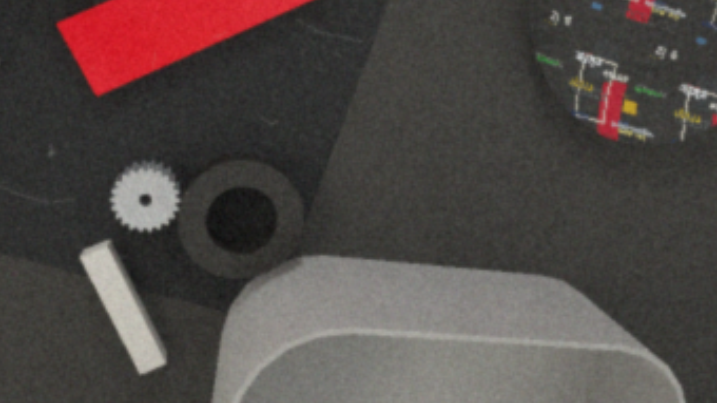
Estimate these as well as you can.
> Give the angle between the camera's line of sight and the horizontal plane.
72°.
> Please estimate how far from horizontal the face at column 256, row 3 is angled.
0°.
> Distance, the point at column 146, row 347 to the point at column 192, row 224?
6.5 centimetres.
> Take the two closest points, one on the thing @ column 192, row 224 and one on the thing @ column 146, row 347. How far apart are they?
3.1 centimetres.
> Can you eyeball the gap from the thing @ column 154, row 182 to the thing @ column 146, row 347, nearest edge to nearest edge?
1.4 centimetres.
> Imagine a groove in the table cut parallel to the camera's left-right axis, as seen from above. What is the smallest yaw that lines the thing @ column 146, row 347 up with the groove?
69°.
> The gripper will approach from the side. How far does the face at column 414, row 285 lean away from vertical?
0°.
